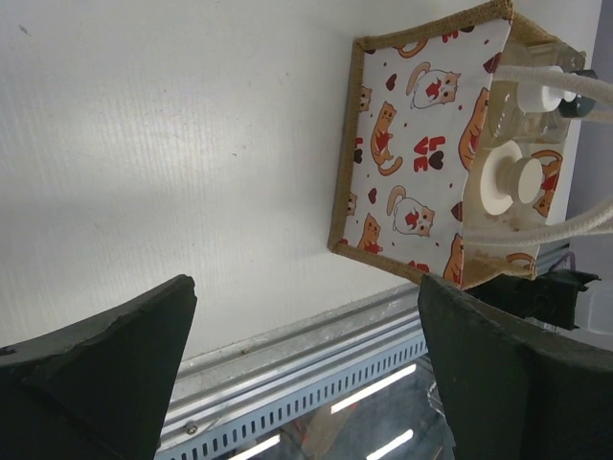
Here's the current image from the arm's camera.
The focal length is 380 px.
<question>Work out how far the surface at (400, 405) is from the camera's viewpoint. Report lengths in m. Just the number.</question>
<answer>0.56</answer>
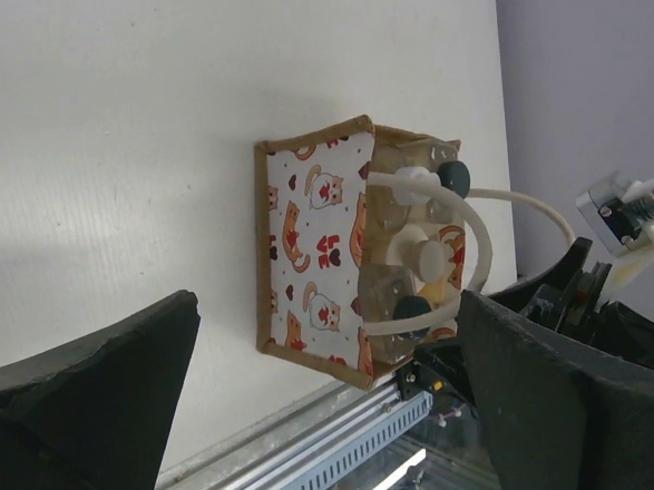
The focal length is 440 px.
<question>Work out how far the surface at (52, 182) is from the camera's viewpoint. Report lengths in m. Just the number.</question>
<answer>0.33</answer>
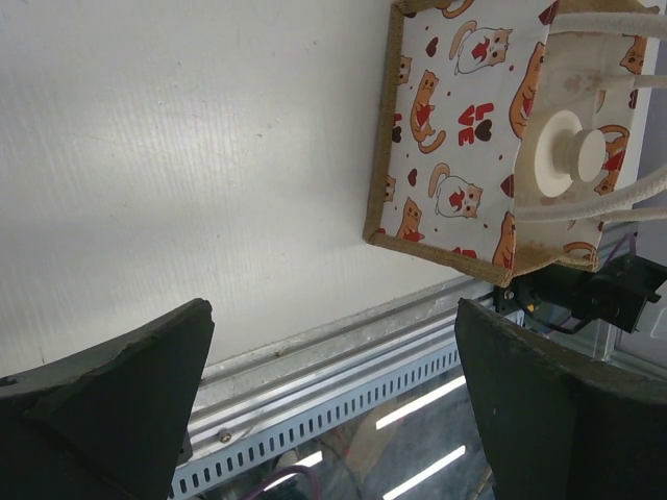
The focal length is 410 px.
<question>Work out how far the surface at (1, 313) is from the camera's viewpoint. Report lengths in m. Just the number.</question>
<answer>0.26</answer>
